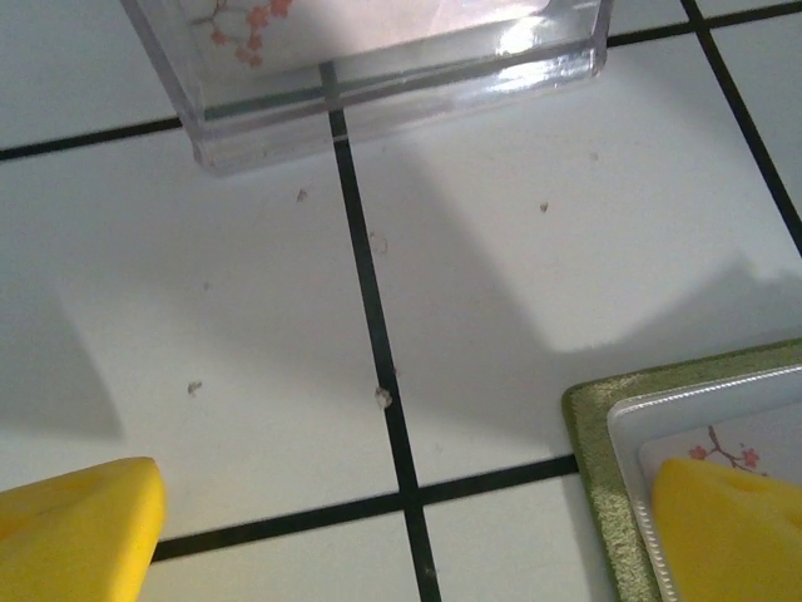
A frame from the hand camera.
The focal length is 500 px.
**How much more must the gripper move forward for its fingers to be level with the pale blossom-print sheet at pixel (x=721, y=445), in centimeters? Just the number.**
0.9

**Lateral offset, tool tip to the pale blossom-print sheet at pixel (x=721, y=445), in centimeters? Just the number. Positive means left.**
-6.5

